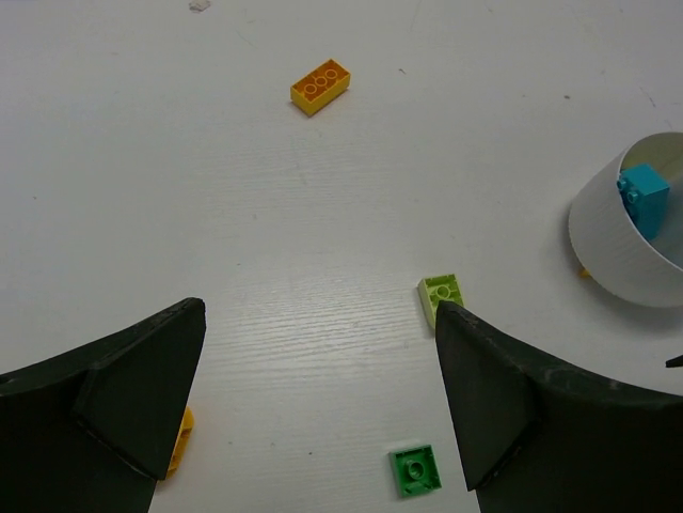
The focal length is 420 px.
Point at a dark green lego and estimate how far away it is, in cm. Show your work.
Pixel: (416, 472)
Edges: (395, 476), (436, 466)
Size in the image = sqrt((436 - 395)**2 + (476 - 466)**2) = 42 px
Actual size ~ 3.4 cm
Distance from the camera = focal length * actual size / size in the image = 420 * 3.4 / 42 = 34.0 cm
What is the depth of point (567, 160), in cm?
47.3
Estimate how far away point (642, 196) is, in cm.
32.3
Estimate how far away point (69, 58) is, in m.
0.477
